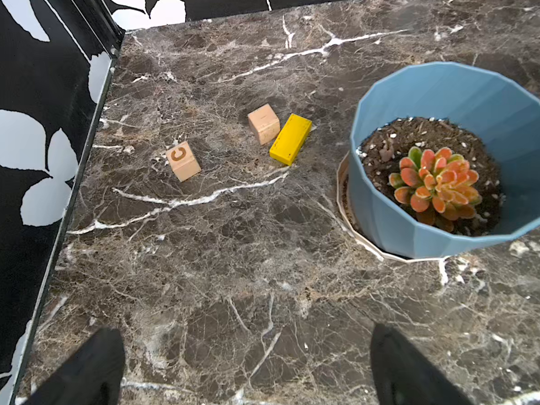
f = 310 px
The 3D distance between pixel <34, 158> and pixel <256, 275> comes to 32.6 cm.
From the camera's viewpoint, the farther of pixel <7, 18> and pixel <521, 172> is pixel <7, 18>.
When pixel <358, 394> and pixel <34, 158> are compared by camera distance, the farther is pixel <34, 158>.
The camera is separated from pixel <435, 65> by 24.8 cm.
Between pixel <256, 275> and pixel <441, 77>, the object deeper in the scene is pixel <256, 275>.
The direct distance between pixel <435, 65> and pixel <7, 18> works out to 47.8 cm.
